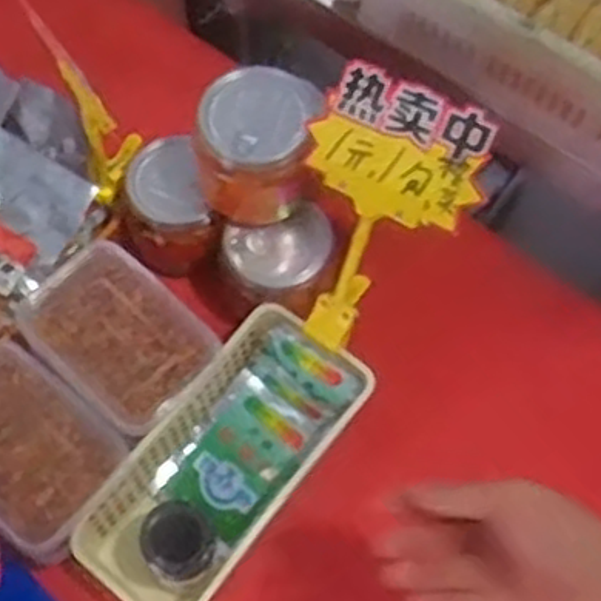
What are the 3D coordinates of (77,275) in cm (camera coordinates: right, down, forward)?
(-20.3, -2.3, 89.0)

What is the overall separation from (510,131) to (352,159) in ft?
0.871

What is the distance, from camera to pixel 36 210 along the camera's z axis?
2.983 ft

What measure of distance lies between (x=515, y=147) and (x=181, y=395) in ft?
1.406

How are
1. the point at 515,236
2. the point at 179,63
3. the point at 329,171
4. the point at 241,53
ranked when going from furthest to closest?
the point at 515,236, the point at 241,53, the point at 179,63, the point at 329,171

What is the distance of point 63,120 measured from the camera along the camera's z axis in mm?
983

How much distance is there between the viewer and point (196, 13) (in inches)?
51.56

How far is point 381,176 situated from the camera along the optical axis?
31.32 inches

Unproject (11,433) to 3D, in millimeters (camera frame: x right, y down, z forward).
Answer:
(-243, 112, 821)

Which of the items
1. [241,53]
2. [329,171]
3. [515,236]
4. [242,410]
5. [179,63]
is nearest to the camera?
[329,171]

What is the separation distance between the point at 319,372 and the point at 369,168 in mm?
188

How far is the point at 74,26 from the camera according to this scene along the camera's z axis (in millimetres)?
1130

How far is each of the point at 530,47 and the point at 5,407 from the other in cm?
55.2

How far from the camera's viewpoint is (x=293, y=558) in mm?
855

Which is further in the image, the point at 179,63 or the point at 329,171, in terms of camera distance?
the point at 179,63

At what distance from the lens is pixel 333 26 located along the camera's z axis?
1.029m

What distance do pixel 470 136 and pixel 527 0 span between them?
0.799ft

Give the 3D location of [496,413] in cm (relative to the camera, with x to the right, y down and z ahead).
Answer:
(19.5, 11.2, 100.8)

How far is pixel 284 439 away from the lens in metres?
0.890

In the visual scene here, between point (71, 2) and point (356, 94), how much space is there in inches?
18.93

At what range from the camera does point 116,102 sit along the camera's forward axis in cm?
116.4

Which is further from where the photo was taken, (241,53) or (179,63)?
(241,53)

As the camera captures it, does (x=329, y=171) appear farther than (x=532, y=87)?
No
